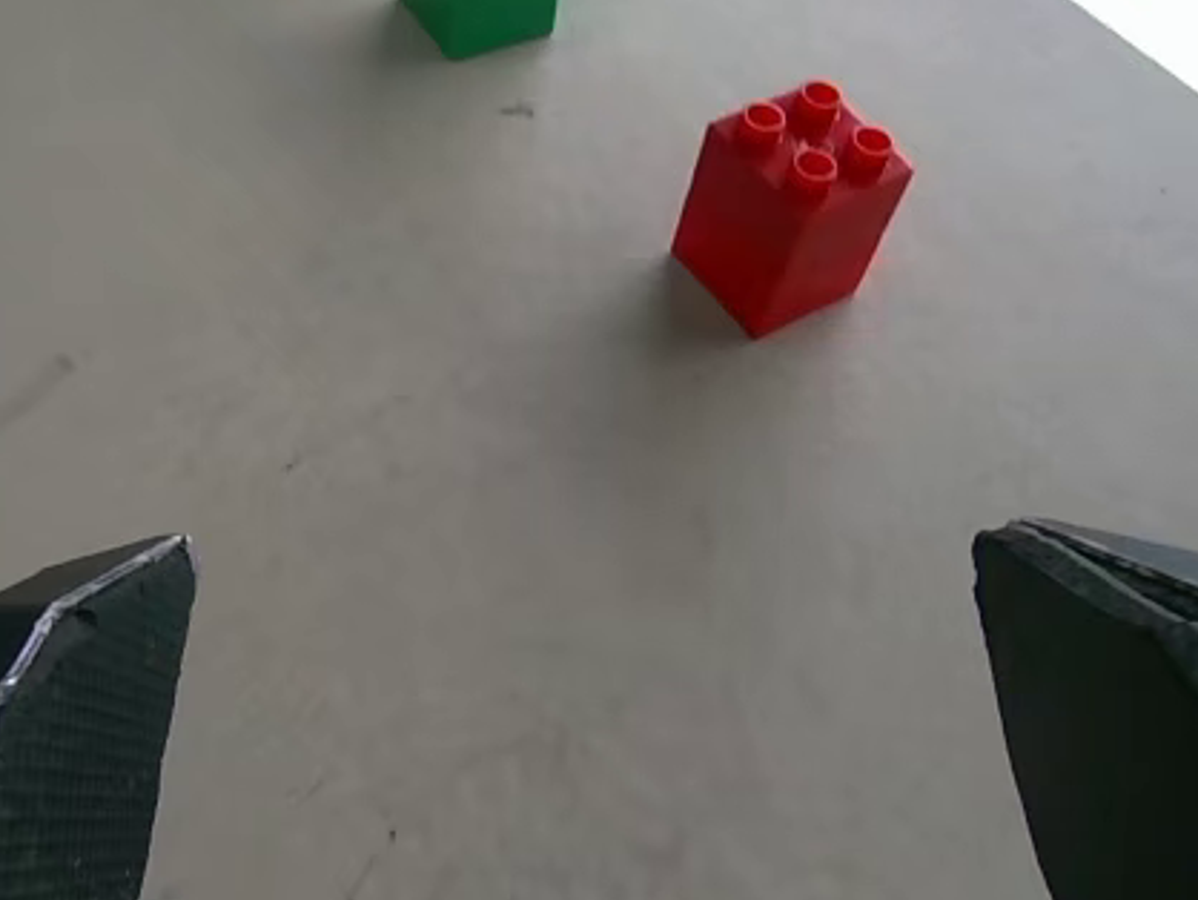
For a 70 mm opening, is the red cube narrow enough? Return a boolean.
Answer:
true
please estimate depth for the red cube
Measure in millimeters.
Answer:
214
